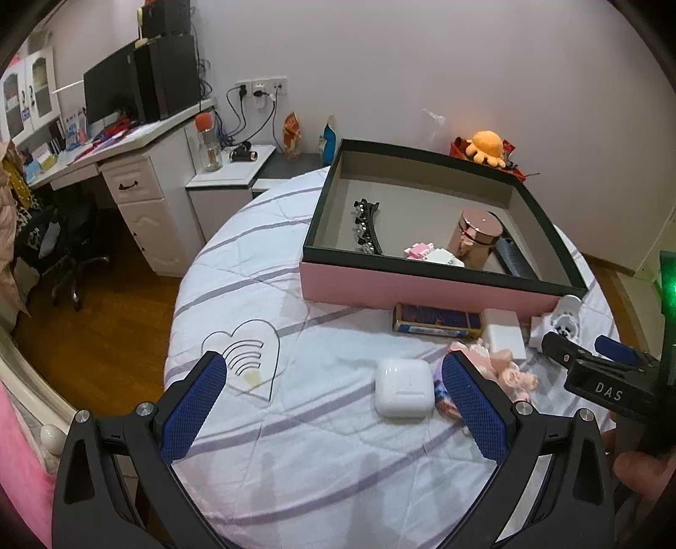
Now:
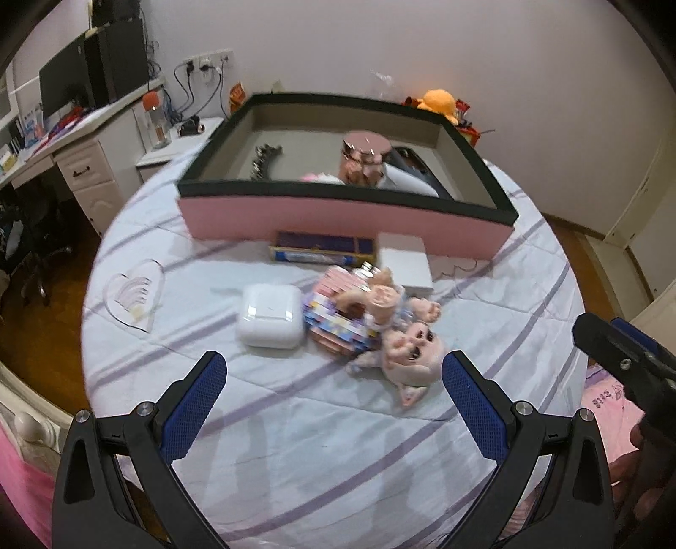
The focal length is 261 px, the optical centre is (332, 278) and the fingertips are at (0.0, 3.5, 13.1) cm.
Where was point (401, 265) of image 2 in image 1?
[504, 339]
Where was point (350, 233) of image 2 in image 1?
[461, 307]
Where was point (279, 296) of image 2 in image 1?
[415, 372]
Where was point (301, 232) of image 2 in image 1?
[420, 305]
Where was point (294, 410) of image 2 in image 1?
[422, 468]
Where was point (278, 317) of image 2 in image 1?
[416, 392]
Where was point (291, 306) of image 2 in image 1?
[426, 381]
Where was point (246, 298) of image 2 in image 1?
[383, 373]
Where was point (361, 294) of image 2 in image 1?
[486, 371]
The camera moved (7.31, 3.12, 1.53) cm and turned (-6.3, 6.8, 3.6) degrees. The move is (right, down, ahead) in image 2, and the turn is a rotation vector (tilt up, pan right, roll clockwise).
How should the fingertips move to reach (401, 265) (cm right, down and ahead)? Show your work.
Match in image 1: (504, 339)
Lens distortion: too large to triangulate
Estimated depth ≈ 18.2 cm
Right of the camera = (x − centre x) × depth / focal length = (401 − 332) × 18.2 / 261 = 4.8 cm
Down from the camera = (y − centre y) × depth / focal length = (265 − 278) × 18.2 / 261 = -0.9 cm
Offset = (right, down, depth) − fingertips = (4.8, -0.9, 18.2) − (0.0, 3.5, 13.1) = (4.8, -4.4, 5.1) cm
Between the fingers? no
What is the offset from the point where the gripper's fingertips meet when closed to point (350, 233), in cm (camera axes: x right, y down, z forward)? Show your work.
Match in image 1: (461, 307)
Lens distortion: too large to triangulate
Estimated depth ≈ 20.1 cm
Right of the camera = (x − centre x) × depth / focal length = (350 − 332) × 20.1 / 261 = 1.4 cm
Down from the camera = (y − centre y) × depth / focal length = (233 − 278) × 20.1 / 261 = -3.5 cm
Offset = (right, down, depth) − fingertips = (1.4, -3.5, 20.1) − (0.0, 3.5, 13.1) = (1.4, -7.0, 7.0) cm
Between the fingers? no
